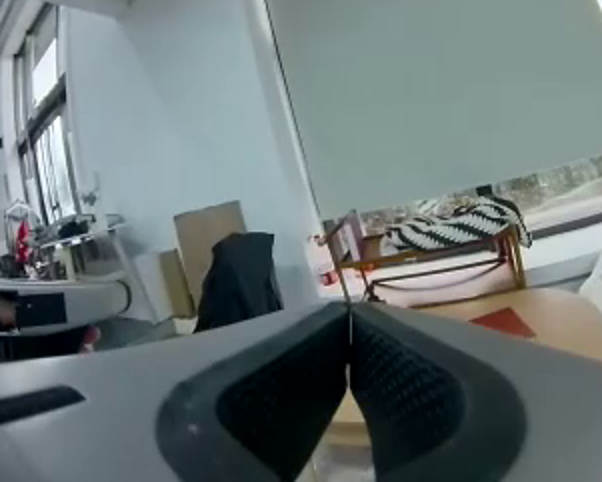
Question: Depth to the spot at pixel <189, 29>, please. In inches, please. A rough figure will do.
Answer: I'd estimate 62 inches.

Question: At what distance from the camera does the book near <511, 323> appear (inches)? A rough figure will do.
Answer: I'd estimate 29 inches.

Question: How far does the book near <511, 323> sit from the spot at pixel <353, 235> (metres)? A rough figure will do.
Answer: Around 0.61 metres, point to point.

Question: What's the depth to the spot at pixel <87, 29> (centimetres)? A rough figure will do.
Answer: That's 221 centimetres.

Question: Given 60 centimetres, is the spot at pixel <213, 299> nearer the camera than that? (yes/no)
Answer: No

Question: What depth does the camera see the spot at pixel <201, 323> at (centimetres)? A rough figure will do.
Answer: It's roughly 139 centimetres from the lens.

